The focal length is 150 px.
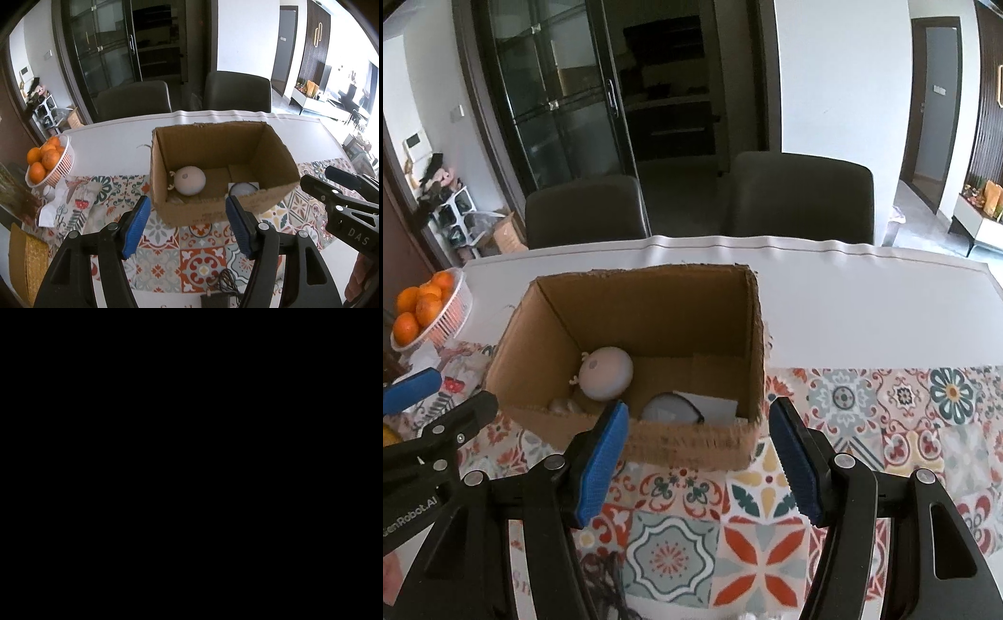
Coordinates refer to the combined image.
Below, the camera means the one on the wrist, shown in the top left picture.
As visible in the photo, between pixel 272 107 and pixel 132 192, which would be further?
pixel 272 107

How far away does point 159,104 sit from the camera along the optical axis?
0.581m

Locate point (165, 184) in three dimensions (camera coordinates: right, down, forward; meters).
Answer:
(-0.047, 0.050, 0.307)

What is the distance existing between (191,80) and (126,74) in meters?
0.697

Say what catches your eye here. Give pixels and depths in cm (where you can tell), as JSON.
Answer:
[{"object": "patterned tablecloth", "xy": [208, 258], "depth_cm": 24.4}, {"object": "pale round toy", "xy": [190, 181], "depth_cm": 30.9}, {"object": "grey dome", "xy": [242, 189], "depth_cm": 25.5}, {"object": "black cable", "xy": [225, 282]}]

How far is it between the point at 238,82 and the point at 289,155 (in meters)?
0.589

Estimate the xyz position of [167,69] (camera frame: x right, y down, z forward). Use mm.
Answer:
(-442, -1980, 2676)

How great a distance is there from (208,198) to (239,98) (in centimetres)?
58.8

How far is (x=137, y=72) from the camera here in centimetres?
117.6

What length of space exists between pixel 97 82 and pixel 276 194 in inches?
69.08

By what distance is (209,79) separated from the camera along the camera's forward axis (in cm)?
64.6

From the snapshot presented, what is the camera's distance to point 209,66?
1.124 metres

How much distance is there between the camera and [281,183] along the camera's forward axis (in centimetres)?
23.8

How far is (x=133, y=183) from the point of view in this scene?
1.191 ft

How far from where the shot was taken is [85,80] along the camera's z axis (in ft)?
3.644

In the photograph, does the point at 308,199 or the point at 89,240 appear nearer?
the point at 89,240

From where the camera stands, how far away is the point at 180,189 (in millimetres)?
311

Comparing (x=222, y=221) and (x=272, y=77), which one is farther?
(x=272, y=77)
